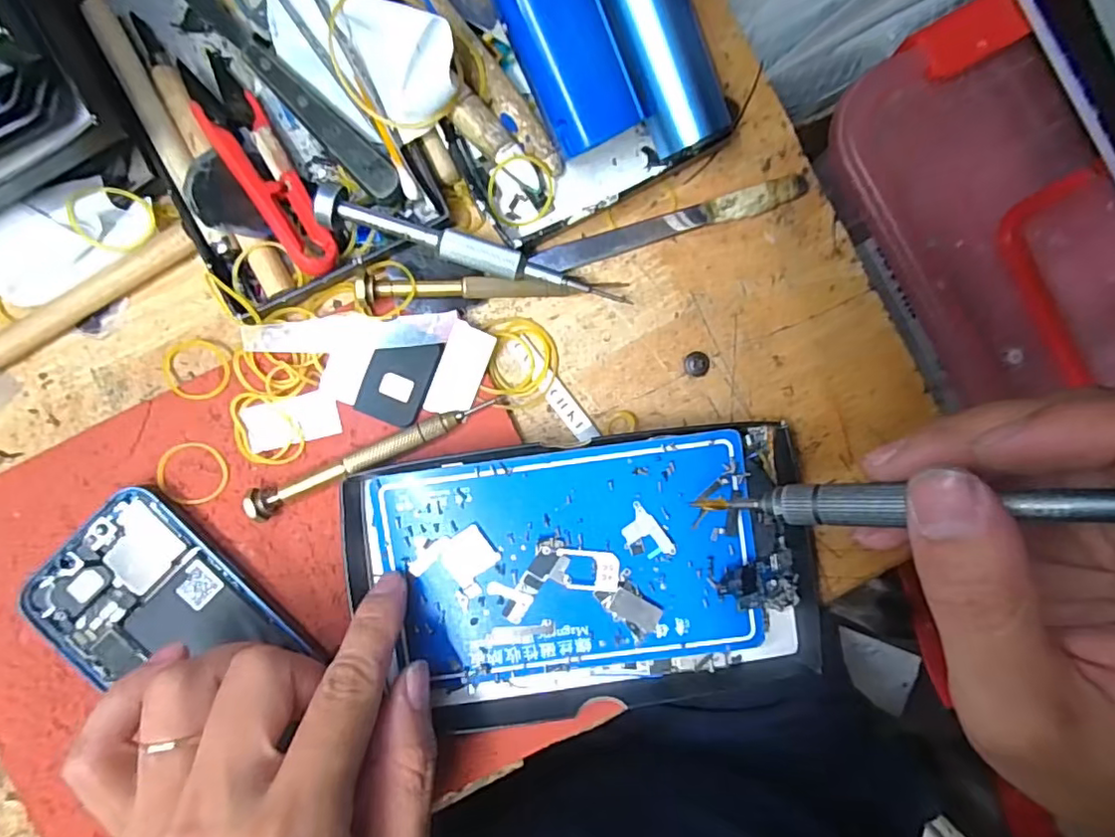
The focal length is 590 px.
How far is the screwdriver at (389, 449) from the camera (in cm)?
24.2
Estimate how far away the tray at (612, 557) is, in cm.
24.1
